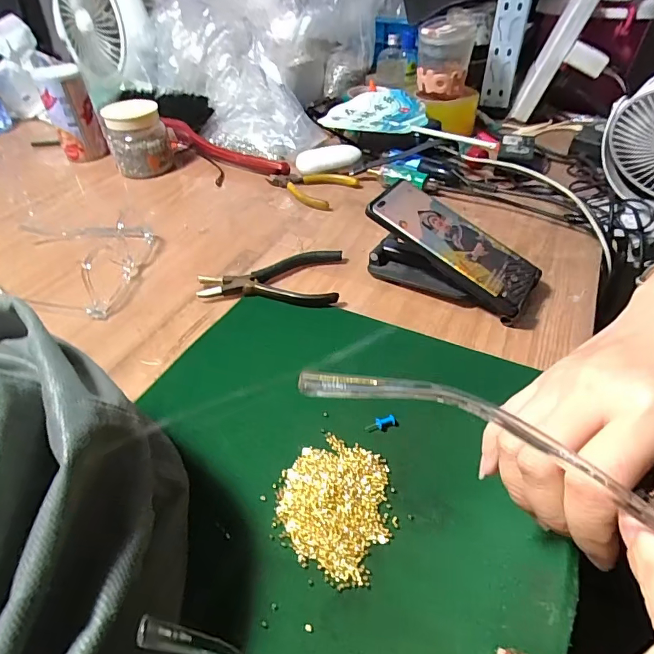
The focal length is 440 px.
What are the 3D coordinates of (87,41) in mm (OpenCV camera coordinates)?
(-462, -551, 848)

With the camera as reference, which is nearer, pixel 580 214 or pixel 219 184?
pixel 580 214

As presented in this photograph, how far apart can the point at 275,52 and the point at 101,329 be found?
0.580 m

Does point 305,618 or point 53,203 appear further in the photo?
point 53,203

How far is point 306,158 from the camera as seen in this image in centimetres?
60.2

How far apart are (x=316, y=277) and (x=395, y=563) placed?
27.8cm

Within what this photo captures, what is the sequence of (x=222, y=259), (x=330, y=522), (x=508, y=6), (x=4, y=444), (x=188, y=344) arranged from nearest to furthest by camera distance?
1. (x=4, y=444)
2. (x=330, y=522)
3. (x=188, y=344)
4. (x=222, y=259)
5. (x=508, y=6)

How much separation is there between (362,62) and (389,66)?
0.173ft

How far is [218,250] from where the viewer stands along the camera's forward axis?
48.9cm

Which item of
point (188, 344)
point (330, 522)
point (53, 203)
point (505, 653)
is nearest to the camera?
point (505, 653)

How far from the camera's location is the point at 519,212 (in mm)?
522

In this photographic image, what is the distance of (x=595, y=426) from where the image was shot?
0.545 feet

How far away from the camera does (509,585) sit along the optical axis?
23.9 cm

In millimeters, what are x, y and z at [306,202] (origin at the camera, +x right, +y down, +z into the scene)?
(-26, -158, 555)

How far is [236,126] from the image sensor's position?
0.687m

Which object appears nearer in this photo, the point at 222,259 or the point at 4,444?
the point at 4,444

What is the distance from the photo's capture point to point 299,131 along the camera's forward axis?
627mm

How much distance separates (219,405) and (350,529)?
0.442 feet

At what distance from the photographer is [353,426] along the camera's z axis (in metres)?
0.314

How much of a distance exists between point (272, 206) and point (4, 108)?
658 millimetres

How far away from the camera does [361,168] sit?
1.930 feet

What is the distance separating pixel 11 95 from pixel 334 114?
0.636 metres

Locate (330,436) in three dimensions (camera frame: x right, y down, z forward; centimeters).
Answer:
(0.3, 7.7, 30.9)
